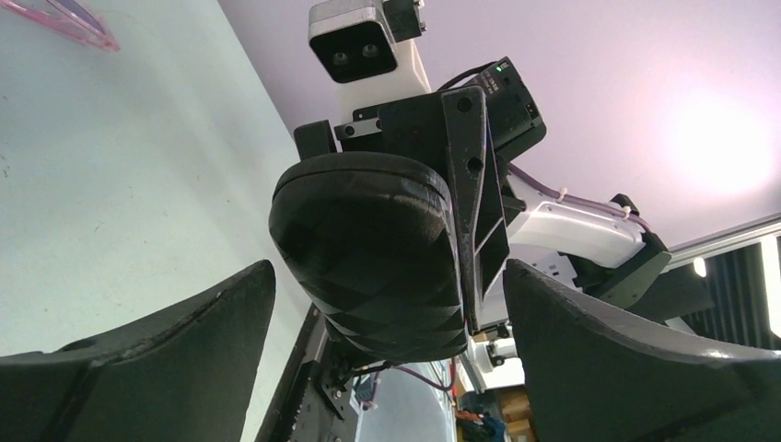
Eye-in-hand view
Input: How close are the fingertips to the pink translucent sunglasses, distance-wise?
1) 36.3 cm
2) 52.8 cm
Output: 1)
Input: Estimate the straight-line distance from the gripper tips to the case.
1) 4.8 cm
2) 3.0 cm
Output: 2)
